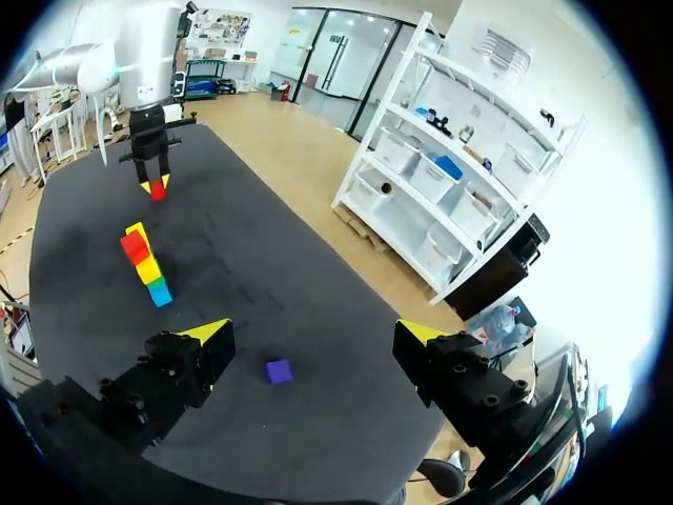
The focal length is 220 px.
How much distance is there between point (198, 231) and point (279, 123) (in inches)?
106.31

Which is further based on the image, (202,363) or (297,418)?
(297,418)

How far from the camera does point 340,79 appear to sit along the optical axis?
273.4 centimetres

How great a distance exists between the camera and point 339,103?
3.000m

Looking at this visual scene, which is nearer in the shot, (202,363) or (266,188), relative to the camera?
(202,363)

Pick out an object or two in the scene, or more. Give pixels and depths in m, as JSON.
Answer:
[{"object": "purple cube", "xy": [278, 370], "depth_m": 0.261}]

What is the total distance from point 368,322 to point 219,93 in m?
3.825

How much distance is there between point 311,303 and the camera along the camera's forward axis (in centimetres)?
38.3

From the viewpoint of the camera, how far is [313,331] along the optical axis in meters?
0.349

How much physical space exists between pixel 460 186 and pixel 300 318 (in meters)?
1.451

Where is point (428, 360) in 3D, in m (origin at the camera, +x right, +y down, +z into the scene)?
(0.043, 0.046, 0.073)

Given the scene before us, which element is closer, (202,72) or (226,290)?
(226,290)

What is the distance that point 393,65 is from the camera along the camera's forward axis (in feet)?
7.036

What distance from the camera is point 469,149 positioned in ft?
3.379

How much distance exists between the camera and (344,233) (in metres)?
1.645

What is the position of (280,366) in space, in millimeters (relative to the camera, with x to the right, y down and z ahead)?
(-57, 165, 267)

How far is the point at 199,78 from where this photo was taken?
210.8 cm

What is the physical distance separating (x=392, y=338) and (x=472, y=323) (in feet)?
4.961
